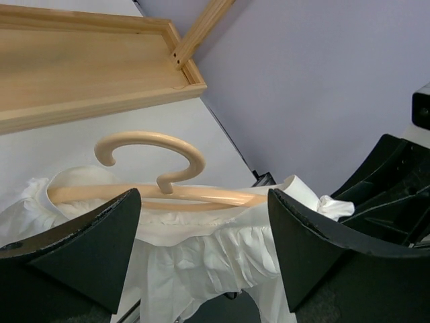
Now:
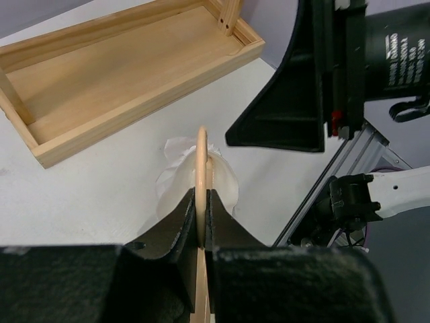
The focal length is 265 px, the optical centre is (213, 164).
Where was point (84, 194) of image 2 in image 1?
out of view
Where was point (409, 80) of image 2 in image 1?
moved
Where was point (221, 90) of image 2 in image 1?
[158, 116]
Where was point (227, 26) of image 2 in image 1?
[178, 61]
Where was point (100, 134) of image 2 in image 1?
[24, 124]
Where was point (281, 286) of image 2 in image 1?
on the gripper
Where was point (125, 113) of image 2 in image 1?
[58, 112]
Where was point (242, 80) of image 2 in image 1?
[179, 112]
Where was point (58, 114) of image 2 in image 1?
out of view
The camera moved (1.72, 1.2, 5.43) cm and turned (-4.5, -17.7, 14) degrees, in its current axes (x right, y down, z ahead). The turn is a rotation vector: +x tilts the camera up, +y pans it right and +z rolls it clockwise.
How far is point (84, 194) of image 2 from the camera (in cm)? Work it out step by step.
Match in image 1: out of view, so can't triangulate
Depth: about 46.3 cm
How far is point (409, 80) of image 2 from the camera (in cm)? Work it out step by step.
Match in image 1: it moved, so can't triangulate
Depth: about 15.9 cm
